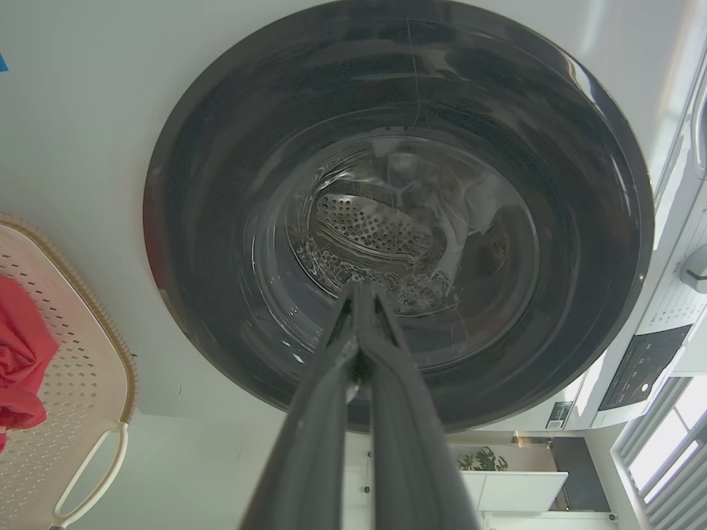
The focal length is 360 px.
Tell me which of the basket @ [98, 354] and point [83, 91] sits nearer to the lens. point [83, 91]
If you stretched a string from the basket @ [98, 354] straight to point [219, 46], how long would it be? about 365 millimetres
Camera-wise, point [489, 420] or point [122, 122], which is closer? point [122, 122]
